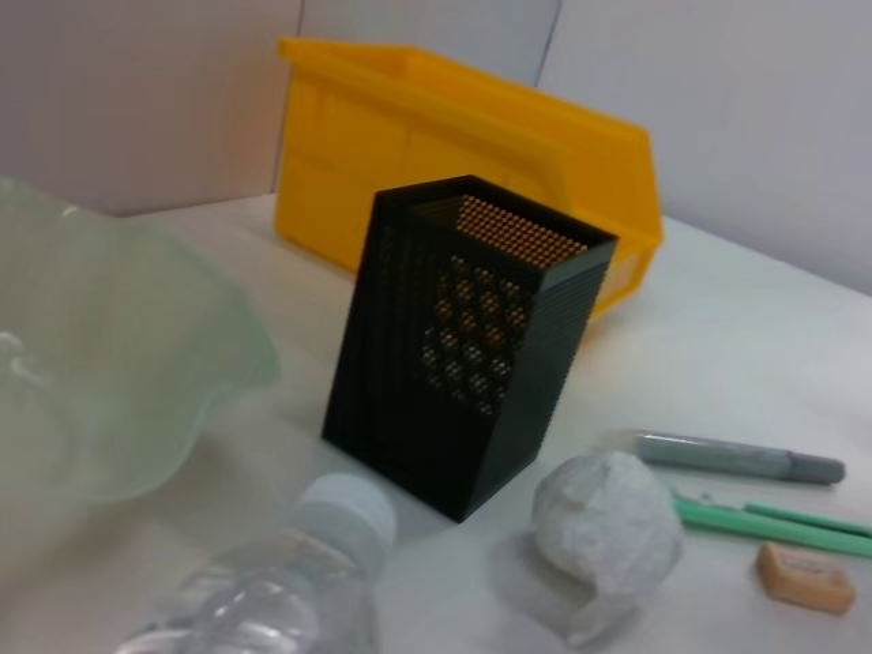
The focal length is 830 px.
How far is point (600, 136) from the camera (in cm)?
52.4
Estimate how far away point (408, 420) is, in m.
0.319
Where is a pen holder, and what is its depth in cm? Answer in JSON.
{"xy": [470, 342], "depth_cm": 29.5}
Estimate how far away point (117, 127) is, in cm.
46.9
